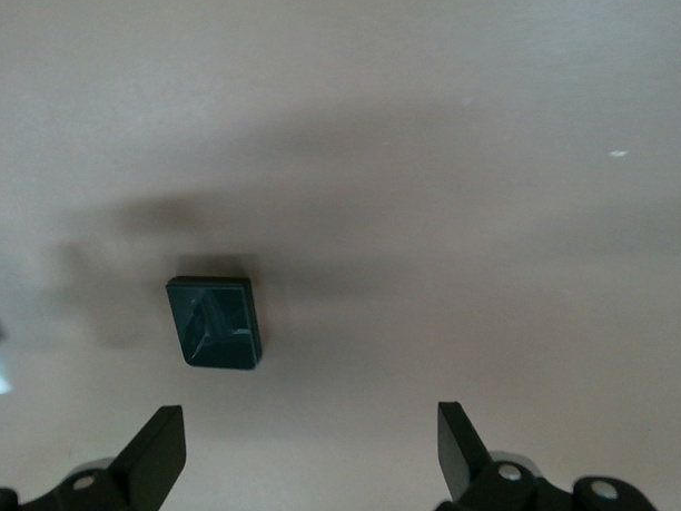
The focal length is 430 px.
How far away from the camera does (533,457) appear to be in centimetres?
36.1

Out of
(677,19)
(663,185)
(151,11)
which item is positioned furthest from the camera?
(151,11)

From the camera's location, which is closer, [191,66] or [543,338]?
[191,66]

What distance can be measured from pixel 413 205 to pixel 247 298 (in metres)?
0.149

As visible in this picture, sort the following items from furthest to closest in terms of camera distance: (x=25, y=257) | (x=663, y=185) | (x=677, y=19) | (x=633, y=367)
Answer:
1. (x=25, y=257)
2. (x=633, y=367)
3. (x=663, y=185)
4. (x=677, y=19)

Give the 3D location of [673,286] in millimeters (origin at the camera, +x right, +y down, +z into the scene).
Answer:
(222, 21, 284)

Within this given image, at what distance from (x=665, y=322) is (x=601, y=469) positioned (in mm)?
141

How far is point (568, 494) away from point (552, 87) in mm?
231

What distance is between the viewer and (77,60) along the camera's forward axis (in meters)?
0.313

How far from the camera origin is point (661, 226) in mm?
272

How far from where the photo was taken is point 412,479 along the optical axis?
1.310 feet

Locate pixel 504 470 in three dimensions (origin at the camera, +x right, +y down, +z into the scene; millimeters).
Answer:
(40, 53, 106)

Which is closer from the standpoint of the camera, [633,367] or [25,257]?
[633,367]

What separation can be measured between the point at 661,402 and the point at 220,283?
34.6 cm

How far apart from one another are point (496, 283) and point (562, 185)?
8.0 centimetres

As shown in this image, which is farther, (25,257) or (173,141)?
(25,257)

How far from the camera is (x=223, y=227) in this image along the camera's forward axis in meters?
0.341

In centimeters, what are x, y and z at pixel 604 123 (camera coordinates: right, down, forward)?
(15.9, -8.0, 25.7)

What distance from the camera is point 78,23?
30.3cm

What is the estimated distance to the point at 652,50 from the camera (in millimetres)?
239

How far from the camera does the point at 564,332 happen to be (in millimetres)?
313

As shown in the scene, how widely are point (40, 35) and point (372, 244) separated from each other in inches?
11.29

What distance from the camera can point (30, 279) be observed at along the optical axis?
15.91 inches
